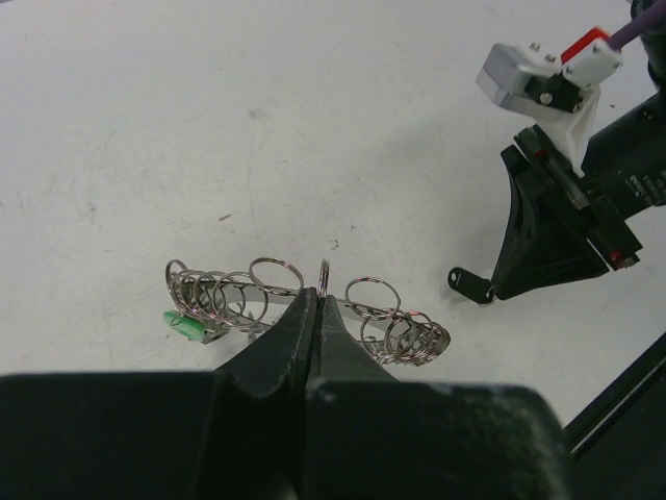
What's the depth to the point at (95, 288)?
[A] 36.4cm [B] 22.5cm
A

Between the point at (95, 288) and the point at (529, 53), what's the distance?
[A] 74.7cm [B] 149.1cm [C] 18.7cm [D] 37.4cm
D

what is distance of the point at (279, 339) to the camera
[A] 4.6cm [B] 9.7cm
B

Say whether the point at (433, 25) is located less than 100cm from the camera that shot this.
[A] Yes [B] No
A

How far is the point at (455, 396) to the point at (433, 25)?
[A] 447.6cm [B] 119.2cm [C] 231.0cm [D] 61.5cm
D

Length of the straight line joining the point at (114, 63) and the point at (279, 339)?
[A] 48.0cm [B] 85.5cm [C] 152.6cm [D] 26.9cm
A

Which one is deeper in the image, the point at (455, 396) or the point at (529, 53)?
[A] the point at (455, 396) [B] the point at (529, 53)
B

